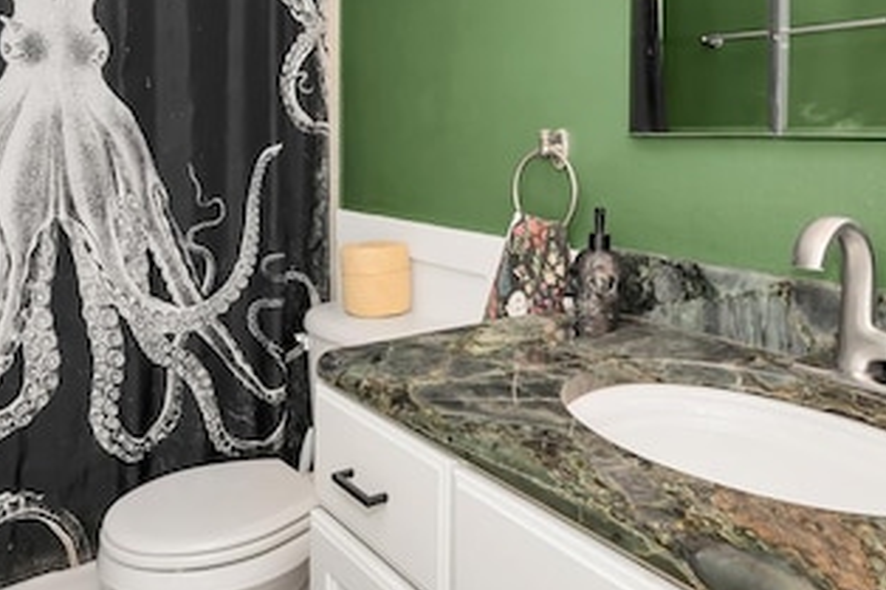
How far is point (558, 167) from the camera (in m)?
1.593
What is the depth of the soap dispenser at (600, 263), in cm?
131.4
